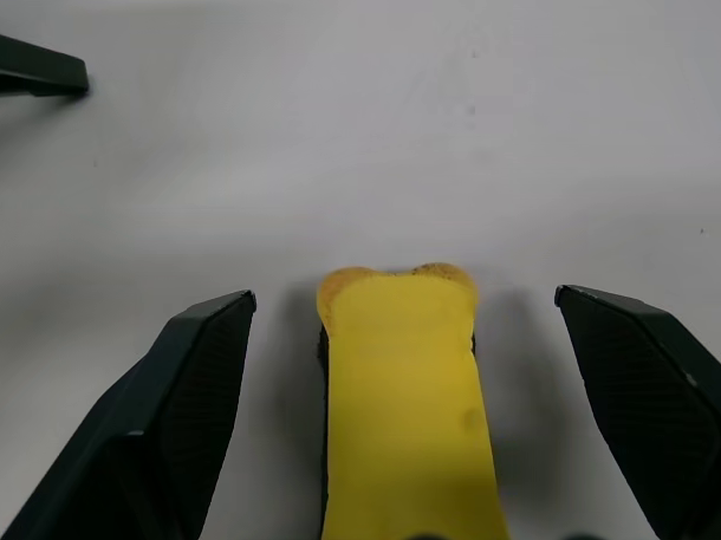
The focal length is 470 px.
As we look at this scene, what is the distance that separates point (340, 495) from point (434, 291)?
0.149ft

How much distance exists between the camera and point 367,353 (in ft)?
0.32

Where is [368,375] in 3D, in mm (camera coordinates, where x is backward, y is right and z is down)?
(-94, 2, 21)

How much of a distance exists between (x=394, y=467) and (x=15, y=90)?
17.8cm

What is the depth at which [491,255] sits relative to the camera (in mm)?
126

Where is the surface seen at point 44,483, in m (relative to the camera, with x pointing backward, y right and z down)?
(-0.054, -0.037, 0.025)

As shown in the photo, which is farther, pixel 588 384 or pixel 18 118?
pixel 18 118

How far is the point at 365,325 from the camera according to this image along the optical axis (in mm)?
99

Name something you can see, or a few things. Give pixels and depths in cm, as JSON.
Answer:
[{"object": "small yellow oblong eraser", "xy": [402, 396], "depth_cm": 9.1}]

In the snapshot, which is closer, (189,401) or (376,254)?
(189,401)

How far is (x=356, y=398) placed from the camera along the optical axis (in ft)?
0.30

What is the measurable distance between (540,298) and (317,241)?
0.06m

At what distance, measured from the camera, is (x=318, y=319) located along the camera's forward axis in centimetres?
11.9

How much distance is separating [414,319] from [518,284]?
3.7cm

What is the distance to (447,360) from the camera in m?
0.10

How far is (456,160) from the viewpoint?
5.68 inches

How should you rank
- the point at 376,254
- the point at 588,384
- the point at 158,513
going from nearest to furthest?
the point at 158,513
the point at 588,384
the point at 376,254

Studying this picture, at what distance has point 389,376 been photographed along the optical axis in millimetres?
93
